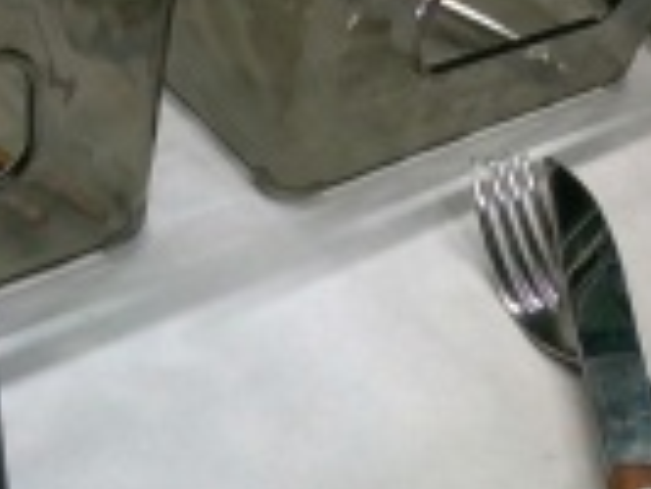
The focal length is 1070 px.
- From this vantage point, how far off is the spot at pixel (x=305, y=232)? Use a full sentence.
- The camera sees the spot at pixel (x=305, y=232) at a depth of 26.7 centimetres.
- Quick one: the spot at pixel (x=183, y=144) or the spot at pixel (x=599, y=481), which is farther out from the camera? Use a full sentence.
- From the camera's viewpoint, the farther of the spot at pixel (x=599, y=481) and the spot at pixel (x=183, y=144) is the spot at pixel (x=183, y=144).
- Between the spot at pixel (x=247, y=105) and the spot at pixel (x=555, y=95), which is at greater depth? Use a full sentence.
- Of the spot at pixel (x=247, y=105) and the spot at pixel (x=555, y=95), the one farther from the camera is the spot at pixel (x=555, y=95).
- Estimate how far from the lens the spot at pixel (x=354, y=266) is. Use a full sentence.
- From where the picture was taken, the spot at pixel (x=354, y=266) is about 26.1 centimetres away.
- how far apart the spot at pixel (x=247, y=105) and the spot at pixel (x=354, y=266)
Use a full sentence.
- In the real scene, the spot at pixel (x=247, y=105) and the spot at pixel (x=354, y=266) are separated by 4.9 centimetres, point to point.
- Depth estimate for the spot at pixel (x=129, y=481), please. Use a full sentence.
- The spot at pixel (x=129, y=481) lies at roughly 20.3 centimetres from the camera.
